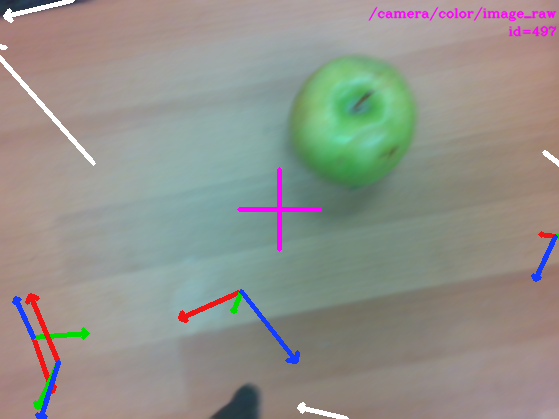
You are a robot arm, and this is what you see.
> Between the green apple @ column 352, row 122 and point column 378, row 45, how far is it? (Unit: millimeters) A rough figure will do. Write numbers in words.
eighty-two millimetres
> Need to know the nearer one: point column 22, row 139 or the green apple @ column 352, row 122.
the green apple @ column 352, row 122
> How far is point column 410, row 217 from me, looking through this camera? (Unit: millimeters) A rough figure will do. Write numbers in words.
three hundred nineteen millimetres
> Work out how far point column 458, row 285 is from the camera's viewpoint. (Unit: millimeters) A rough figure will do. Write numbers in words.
three hundred nineteen millimetres
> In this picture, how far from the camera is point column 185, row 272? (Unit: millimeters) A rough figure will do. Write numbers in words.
three hundred sixteen millimetres
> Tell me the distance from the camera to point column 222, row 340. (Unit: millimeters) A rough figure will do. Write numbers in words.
three hundred fifteen millimetres
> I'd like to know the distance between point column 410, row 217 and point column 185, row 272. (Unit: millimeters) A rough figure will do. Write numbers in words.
one hundred thirty-nine millimetres
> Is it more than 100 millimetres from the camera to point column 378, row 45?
yes
